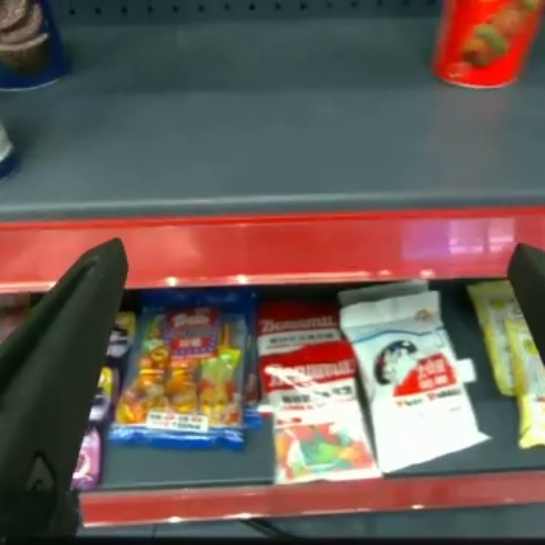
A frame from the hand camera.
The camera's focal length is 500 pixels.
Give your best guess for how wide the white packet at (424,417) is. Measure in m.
Somewhere near 0.122 meters.
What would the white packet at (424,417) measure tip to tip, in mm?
I'd put the white packet at (424,417) at 200 millimeters.
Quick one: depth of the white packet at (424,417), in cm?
Roughly 60.0 centimeters from the viewpoint.
